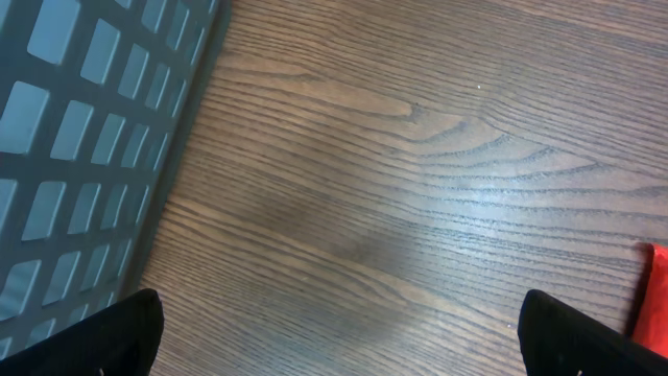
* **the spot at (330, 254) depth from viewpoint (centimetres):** 25.1
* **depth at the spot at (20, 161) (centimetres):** 12.6
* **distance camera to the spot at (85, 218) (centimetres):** 16.9
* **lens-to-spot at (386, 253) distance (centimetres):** 24.7
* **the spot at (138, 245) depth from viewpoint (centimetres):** 23.4
